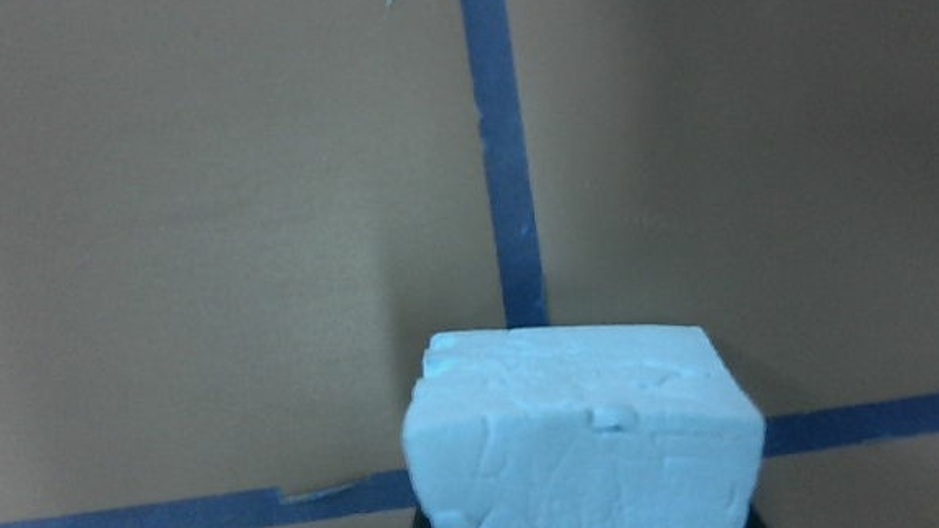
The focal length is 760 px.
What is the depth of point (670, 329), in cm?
16.2
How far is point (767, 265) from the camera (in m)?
0.180
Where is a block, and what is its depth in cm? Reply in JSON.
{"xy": [584, 459], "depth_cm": 12.6}
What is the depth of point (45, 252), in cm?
17.6
